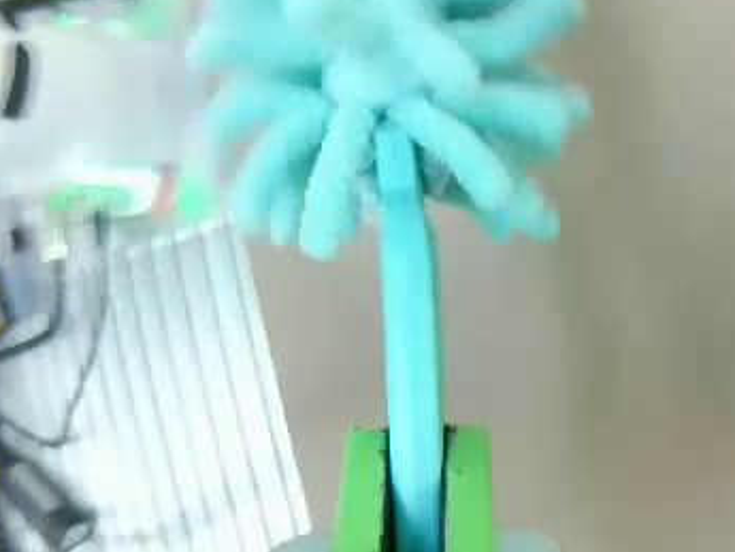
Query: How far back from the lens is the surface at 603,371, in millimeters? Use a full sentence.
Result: The distance between the lens and the surface at 603,371 is 380 millimeters.
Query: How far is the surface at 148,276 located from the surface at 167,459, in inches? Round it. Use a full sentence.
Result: In the real scene, the surface at 148,276 and the surface at 167,459 are separated by 7 inches, point to point.
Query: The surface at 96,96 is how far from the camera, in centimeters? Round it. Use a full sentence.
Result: Relative to the camera, the surface at 96,96 sits at a depth of 57 centimeters.
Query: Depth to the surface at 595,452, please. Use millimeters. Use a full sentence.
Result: The camera sees the surface at 595,452 at a depth of 382 millimeters.
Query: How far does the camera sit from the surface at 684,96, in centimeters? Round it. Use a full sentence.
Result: Looking through the camera, the surface at 684,96 is about 36 centimeters away.
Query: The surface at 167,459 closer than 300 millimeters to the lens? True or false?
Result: False.
